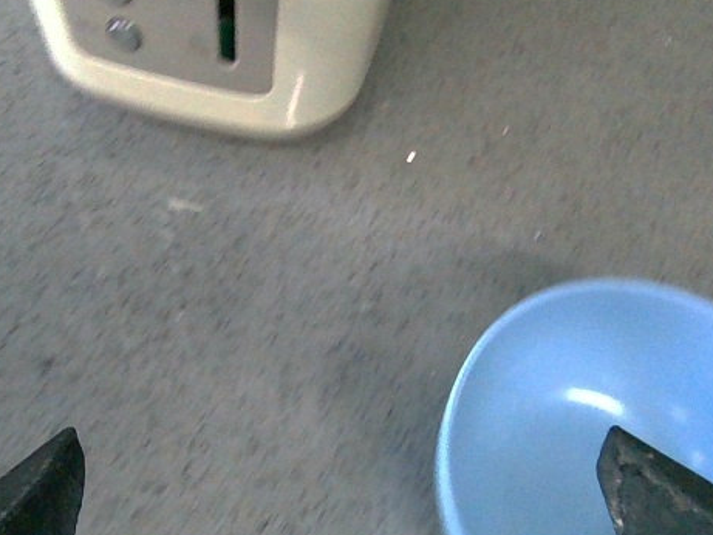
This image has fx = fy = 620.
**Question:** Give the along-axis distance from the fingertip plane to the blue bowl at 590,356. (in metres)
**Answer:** ~0.119 m

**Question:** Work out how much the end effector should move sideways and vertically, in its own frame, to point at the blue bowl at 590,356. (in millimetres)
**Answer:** Right: 111 mm; down: 60 mm

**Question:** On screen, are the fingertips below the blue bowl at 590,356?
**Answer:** Yes

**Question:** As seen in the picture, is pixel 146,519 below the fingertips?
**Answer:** Yes

